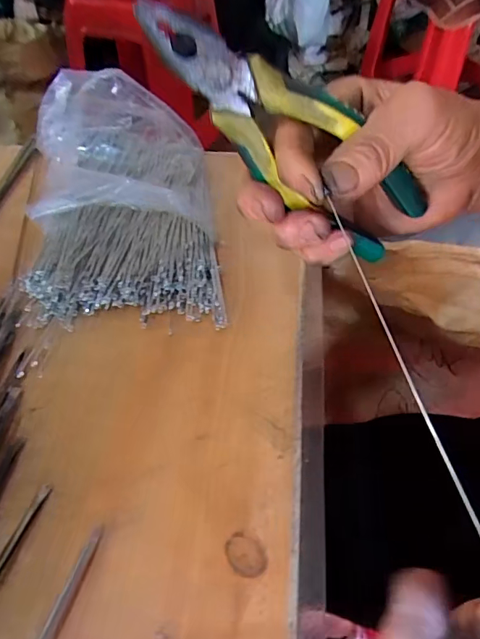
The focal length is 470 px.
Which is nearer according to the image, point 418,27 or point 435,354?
point 435,354

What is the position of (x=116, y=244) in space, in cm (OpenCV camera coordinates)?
(-9.0, -5.5, 34.3)

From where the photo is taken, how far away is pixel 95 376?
0.939 feet

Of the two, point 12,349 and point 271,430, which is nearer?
point 271,430

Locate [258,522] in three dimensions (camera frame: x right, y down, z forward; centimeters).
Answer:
(0.9, 10.0, 23.1)

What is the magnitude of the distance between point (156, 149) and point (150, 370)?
21.2 cm

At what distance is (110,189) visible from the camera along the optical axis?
337 mm

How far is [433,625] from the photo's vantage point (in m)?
0.126

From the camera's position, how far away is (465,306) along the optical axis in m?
0.403

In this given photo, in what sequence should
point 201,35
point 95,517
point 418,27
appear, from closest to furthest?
1. point 201,35
2. point 95,517
3. point 418,27

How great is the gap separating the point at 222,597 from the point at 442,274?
1.046 ft

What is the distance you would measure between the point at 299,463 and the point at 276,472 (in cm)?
1.3

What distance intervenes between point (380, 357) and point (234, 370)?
0.335m

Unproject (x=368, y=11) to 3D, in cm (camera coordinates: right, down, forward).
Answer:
(51.4, -123.5, 189.5)

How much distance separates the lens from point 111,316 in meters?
0.313

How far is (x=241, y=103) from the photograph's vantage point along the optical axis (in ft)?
0.652

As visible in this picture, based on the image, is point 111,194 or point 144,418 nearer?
point 144,418

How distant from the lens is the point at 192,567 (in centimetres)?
21.8

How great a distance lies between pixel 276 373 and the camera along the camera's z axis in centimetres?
28.5

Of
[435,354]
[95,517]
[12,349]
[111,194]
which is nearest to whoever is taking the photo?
[95,517]

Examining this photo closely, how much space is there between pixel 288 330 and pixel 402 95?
0.151m

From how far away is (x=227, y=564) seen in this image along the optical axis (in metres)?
0.219

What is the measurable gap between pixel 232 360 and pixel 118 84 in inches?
9.91
